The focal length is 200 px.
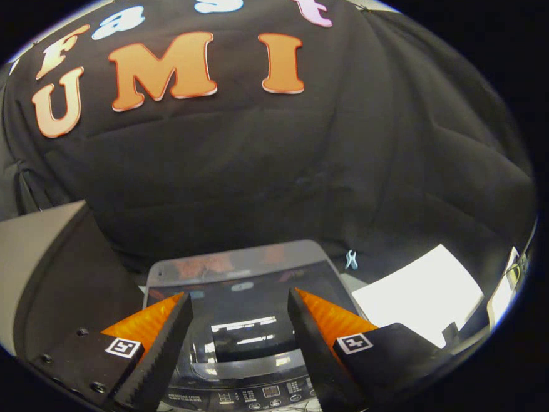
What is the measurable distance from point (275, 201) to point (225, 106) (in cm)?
49.5

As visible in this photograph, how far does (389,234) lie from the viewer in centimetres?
103.2

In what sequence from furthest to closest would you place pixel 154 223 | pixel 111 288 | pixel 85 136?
pixel 154 223 > pixel 85 136 > pixel 111 288

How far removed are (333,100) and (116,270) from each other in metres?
0.940

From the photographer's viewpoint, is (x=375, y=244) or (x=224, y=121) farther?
(x=375, y=244)

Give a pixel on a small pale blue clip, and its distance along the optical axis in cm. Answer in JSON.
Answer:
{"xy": [352, 258], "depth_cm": 117.8}

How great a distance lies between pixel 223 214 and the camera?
868mm

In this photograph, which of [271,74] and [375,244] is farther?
[375,244]

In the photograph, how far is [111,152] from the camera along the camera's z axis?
581mm

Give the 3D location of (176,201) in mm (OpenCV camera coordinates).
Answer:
(-400, -26, 778)

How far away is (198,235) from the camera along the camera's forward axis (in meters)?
0.896

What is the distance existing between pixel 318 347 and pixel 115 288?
37.2cm

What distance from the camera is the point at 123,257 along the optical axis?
89.6 centimetres

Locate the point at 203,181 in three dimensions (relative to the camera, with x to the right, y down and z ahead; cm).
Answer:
(-27.3, -11.4, 76.3)

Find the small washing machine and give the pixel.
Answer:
[240, 357]

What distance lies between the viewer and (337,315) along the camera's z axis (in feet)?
0.342

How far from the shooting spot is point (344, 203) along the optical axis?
984 millimetres

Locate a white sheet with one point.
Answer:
(419,294)

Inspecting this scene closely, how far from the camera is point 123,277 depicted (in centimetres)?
29.5

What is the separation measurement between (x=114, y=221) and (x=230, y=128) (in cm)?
71.9

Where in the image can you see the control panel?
(265, 394)
